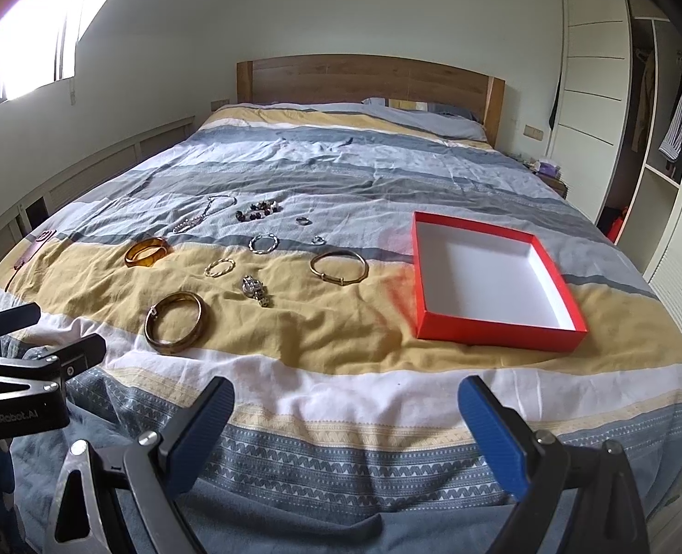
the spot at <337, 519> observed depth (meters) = 0.144
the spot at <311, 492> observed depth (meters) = 0.155
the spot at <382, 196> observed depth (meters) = 0.547
